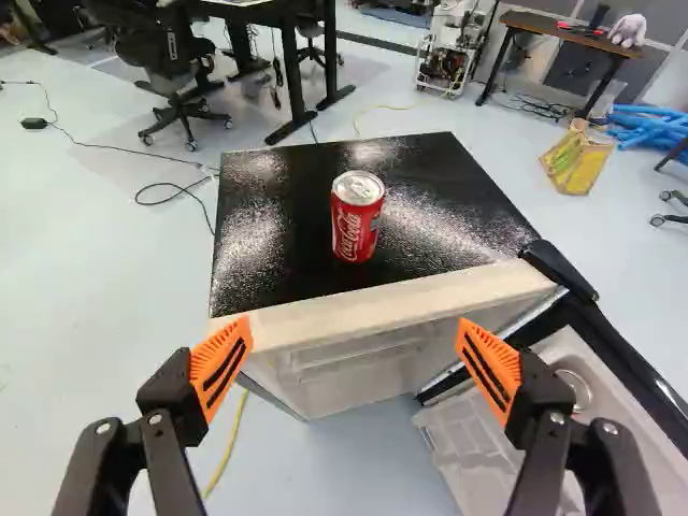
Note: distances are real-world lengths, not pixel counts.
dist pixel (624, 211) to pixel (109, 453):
258.3cm.
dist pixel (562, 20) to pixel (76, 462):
372.2cm.
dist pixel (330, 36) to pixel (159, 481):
269.7cm.
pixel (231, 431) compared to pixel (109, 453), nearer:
Pixel (109, 453).
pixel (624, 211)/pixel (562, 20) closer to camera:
Pixel (624, 211).
